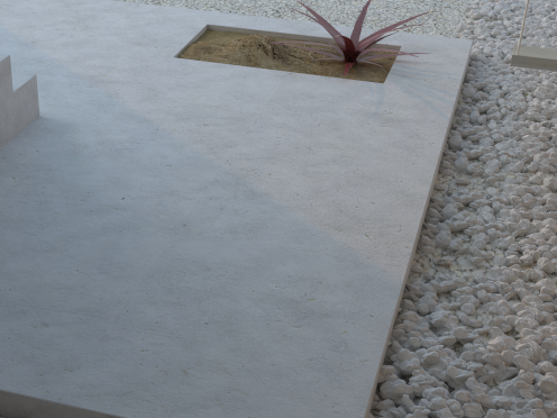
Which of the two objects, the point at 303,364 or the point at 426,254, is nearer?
the point at 303,364

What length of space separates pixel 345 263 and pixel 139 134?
4.03ft

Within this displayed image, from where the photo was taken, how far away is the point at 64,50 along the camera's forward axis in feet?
16.0

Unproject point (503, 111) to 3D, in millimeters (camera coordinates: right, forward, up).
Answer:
(1009, 4649, 430)

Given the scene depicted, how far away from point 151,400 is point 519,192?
6.41 ft

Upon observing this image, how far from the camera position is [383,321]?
2930 mm

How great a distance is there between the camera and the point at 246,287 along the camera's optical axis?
10.0ft

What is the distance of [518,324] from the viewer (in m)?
3.06

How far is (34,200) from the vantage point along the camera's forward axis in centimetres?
349

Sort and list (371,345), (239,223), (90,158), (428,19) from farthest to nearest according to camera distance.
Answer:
(428,19), (90,158), (239,223), (371,345)

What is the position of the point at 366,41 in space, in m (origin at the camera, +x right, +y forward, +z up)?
(0.41, 4.91, 0.80)

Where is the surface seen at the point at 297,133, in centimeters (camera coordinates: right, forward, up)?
(7, 413, 31)

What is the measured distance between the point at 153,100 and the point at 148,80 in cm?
24

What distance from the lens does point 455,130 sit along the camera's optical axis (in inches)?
174

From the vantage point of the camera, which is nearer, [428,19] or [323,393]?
[323,393]

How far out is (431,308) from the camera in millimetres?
3173

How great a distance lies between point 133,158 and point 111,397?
1467 millimetres

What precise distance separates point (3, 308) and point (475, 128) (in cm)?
236

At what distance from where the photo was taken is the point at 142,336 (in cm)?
279

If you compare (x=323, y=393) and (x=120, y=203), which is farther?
(x=120, y=203)

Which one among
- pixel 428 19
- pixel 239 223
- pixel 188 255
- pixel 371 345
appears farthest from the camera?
pixel 428 19

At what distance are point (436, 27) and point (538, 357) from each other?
321 centimetres

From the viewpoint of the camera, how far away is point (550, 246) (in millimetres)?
3586
